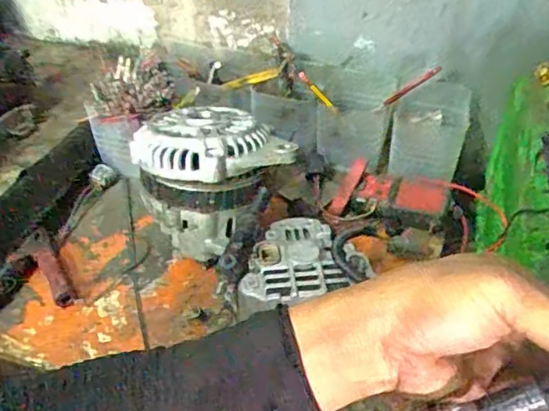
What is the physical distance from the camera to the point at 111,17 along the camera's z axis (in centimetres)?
85.0

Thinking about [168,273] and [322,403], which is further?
[168,273]

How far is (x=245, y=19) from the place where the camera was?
30.84 inches

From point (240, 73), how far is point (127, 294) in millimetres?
360

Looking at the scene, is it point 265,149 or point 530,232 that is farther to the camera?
point 265,149

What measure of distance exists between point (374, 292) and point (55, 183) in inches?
18.99

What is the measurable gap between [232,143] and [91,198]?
0.24 metres

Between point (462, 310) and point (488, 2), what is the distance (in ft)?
1.75

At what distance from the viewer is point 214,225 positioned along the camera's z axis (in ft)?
1.82

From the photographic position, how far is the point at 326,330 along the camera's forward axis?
0.950 ft

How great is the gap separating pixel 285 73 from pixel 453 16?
220mm

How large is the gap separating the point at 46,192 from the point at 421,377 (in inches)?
19.67

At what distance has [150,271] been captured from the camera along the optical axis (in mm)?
600

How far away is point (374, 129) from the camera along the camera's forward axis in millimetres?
692

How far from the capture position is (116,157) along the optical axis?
2.328 feet

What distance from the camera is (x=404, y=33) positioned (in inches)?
28.77

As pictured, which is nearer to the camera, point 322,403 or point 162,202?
point 322,403

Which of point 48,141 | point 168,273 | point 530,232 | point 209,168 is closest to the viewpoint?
point 530,232

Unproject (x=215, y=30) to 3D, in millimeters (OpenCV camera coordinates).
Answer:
(-84, -250, 805)

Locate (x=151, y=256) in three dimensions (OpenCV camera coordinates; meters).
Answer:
(-0.134, 0.056, 0.613)

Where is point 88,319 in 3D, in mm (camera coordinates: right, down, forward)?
(-181, 111, 550)

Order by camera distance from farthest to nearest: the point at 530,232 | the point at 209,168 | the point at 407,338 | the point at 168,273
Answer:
the point at 168,273 → the point at 209,168 → the point at 530,232 → the point at 407,338

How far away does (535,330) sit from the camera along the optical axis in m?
0.26
